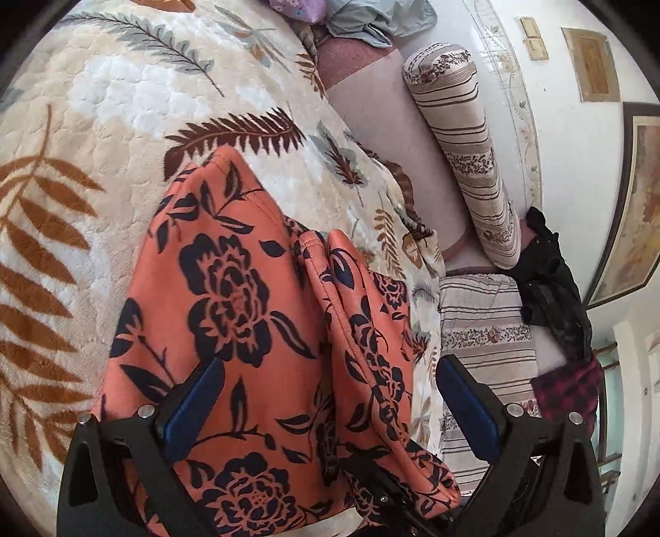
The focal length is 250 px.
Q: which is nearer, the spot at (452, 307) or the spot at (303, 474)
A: spot at (303, 474)
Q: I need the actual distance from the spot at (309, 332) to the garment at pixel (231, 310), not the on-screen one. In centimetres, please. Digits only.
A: 7.2
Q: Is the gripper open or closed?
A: The gripper is open, with its two fingers spread apart.
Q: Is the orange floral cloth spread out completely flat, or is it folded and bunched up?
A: The orange floral cloth is folded and bunched up.
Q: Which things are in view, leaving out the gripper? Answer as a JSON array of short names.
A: ["orange floral cloth", "leaf-patterned bedding", "striped bolster", "striped pillow", "pink pillow", "black cloth", "plaid cloth", "framed picture", "wall"]
